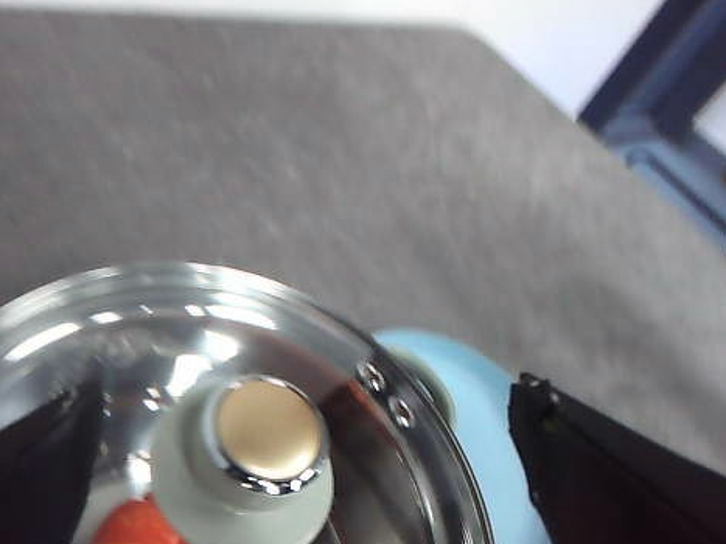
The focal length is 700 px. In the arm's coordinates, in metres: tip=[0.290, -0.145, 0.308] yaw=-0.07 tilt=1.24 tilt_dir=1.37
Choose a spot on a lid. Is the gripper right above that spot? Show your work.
Lid: pixel (252, 460)
Going straight down, the gripper lands: below the image
Error right in the image ~ 0.016 m
Error up in the image ~ 0.059 m
Image right, in the arm's axes = (cos(yaw), sin(yaw)) = (cos(-0.07), sin(-0.07)) = (0.998, -0.070)
Image up, in the arm's axes = (-sin(yaw), cos(yaw)) = (0.070, 0.998)
Move = error right * image right + error up * image up = 0.016 * (0.998, -0.070) + 0.059 * (0.070, 0.998) = (0.020, 0.058) m
Goal = tip + move = (0.290, -0.145) + (0.020, 0.058) = (0.310, -0.087) m
Distance to move = sqrt(0.020**2 + 0.058**2) = 0.061 m
Lined up (within 0.02 m)? 0.061 >= 0.02, so no
